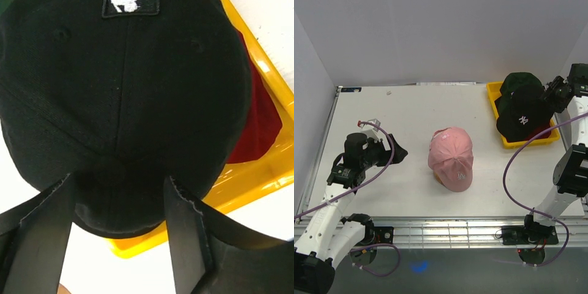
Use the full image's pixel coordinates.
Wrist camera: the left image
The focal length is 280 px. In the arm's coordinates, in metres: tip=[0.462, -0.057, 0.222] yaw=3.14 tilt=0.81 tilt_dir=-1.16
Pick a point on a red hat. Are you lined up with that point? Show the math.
Red hat: pixel (257, 130)
Going straight down, the gripper lands at: (121, 181)
Offset right in the picture ≈ 0.068 m
Offset up in the picture ≈ 0.019 m
Picture right, in the arm's axes = (cos(yaw), sin(yaw)) = (cos(3.14), sin(3.14)) = (-1.000, 0.002)
Picture up, in the arm's axes = (-sin(yaw), cos(yaw)) = (-0.002, -1.000)
Move = offset right · picture right + offset up · picture up = 0.068 · (-1.000, 0.002) + 0.019 · (-0.002, -1.000) = (-0.068, -0.019) m
Goal = tip + move = (0.462, -0.057) + (-0.068, -0.019) = (0.394, -0.076) m
Distance to move = √((-0.068)² + (-0.019)²) = 0.071 m
Lined up (within 0.02 m)? 0.071 ≥ 0.02, so no
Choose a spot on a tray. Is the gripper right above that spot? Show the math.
Tray: pixel (276, 169)
Going straight down, the gripper lands at: (121, 181)
Offset right in the picture ≈ 0.087 m
Offset up in the picture ≈ -0.018 m, after correcting for the viewing angle (in raw pixels, the point is above the landing spot)
Picture right, in the arm's axes = (cos(yaw), sin(yaw)) = (cos(3.14), sin(3.14)) = (-1.000, 0.002)
Picture up, in the arm's axes = (-sin(yaw), cos(yaw)) = (-0.002, -1.000)
Move = offset right · picture right + offset up · picture up = 0.087 · (-1.000, 0.002) + (-0.018) · (-0.002, -1.000) = (-0.087, 0.018) m
Goal = tip + move = (0.462, -0.057) + (-0.087, 0.018) = (0.375, -0.039) m
Distance to move = √((-0.087)² + 0.018²) = 0.089 m
Lined up (within 0.02 m)? 0.089 ≥ 0.02, so no
